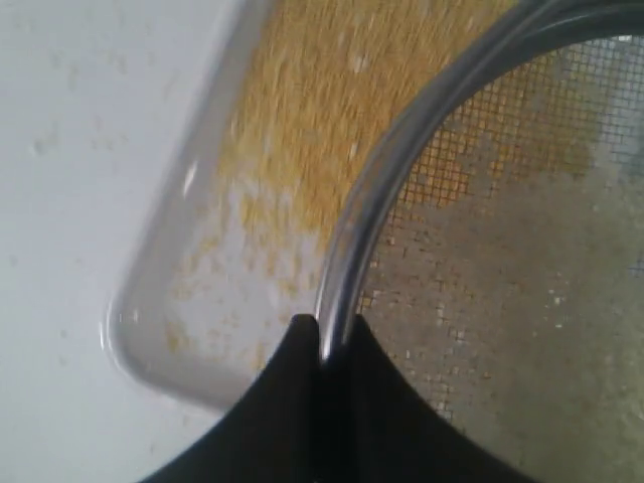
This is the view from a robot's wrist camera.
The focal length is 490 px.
Give the depth of pixel x=153, y=120 relative to the camera. I need it in centimeters. Just the number. -> 20.4
Tell me if pixel x=58, y=226 is beyond 9 cm from the camera. True or false? -> True.
Depth of pixel x=119, y=167 from the viewer, in centimeters? Just the number. -> 20.2
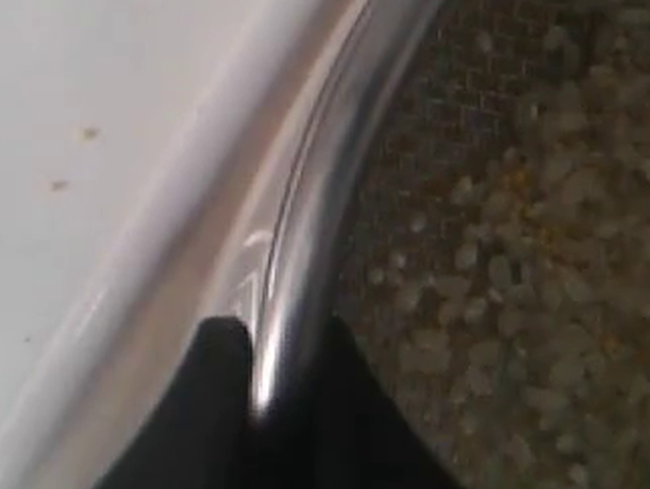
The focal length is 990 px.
Give the depth of pixel x=544, y=170 relative to the camera. I need it in centimeters. Just the number. -> 14.7
Tell me if pixel x=552, y=110 is beyond 30 cm from the camera. True or false? -> False.
Depth of pixel x=178, y=390 from the viewer, in centimeters? Just the number. -> 9.8
